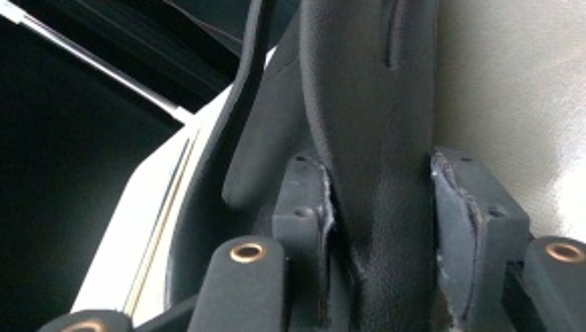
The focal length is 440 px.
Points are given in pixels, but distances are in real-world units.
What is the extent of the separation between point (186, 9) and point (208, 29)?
95mm

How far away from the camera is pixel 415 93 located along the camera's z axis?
11.1 centimetres

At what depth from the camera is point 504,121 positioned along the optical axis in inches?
5.38

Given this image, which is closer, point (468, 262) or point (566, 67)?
point (468, 262)

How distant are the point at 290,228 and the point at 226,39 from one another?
1595 mm

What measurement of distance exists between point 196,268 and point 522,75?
0.125 m

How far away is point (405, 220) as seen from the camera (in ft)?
0.289

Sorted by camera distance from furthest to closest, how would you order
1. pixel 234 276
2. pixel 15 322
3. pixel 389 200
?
pixel 15 322 → pixel 389 200 → pixel 234 276

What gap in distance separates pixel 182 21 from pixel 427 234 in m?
1.559

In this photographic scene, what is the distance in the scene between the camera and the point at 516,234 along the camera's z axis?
0.228 feet

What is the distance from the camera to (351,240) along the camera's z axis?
0.282 ft

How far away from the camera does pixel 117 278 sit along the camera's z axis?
0.422 metres

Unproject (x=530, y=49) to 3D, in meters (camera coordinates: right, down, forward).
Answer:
(0.082, -0.040, 0.141)

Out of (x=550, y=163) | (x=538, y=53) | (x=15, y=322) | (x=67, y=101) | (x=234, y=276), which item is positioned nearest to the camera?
(x=234, y=276)

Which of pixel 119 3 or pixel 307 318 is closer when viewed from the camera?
pixel 307 318

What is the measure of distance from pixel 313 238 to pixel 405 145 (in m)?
0.037

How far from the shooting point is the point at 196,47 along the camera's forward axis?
1.545 metres

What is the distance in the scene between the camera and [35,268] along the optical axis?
1175 millimetres

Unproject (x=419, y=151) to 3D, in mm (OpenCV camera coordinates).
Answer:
(30, -3, 99)

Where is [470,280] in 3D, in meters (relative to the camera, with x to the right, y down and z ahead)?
(0.031, 0.020, 0.073)

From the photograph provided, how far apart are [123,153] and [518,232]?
4.775 ft

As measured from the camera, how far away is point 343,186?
9.1 centimetres

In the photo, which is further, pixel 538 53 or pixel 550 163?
pixel 538 53
